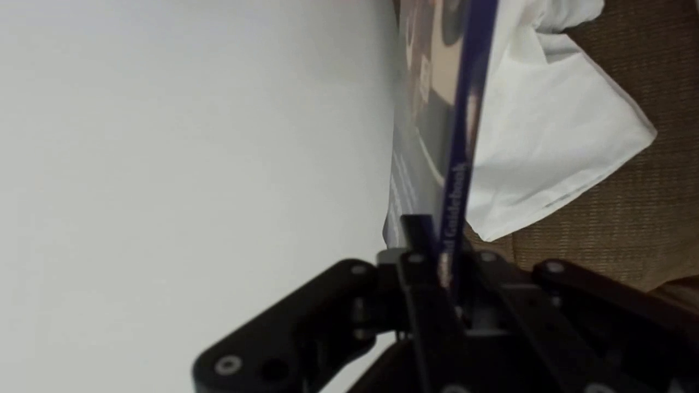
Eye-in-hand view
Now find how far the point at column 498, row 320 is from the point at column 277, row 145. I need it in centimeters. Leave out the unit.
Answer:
37.5
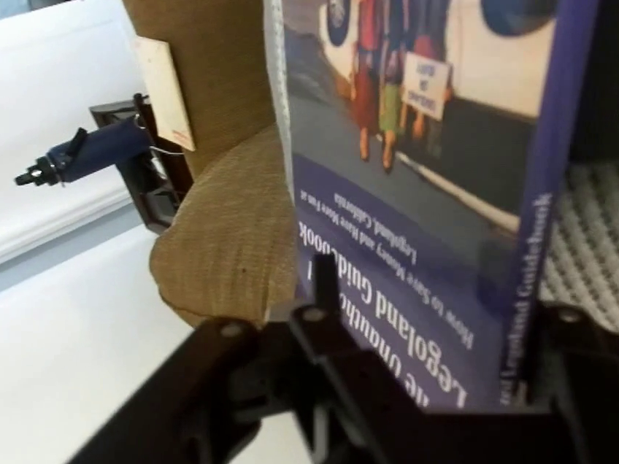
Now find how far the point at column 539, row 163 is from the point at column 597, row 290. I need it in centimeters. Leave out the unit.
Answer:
5.2
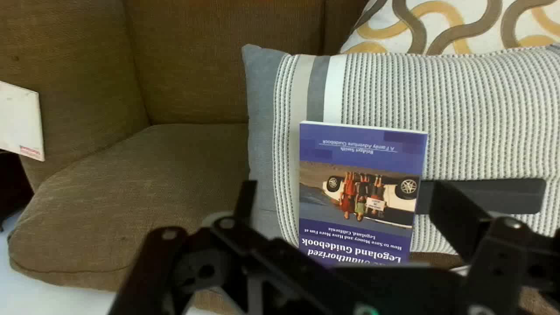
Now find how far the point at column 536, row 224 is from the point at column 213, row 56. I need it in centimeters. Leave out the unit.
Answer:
83.3
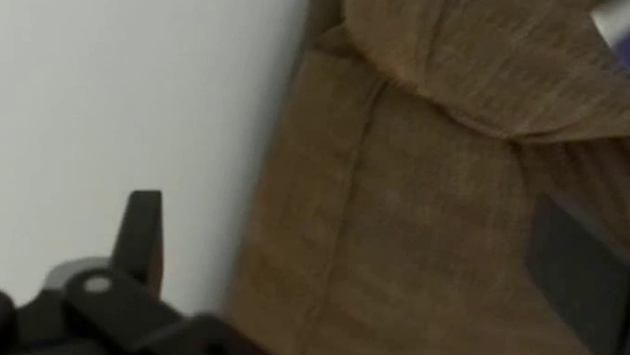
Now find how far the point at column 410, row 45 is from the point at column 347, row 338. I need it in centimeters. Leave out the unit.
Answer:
24.5
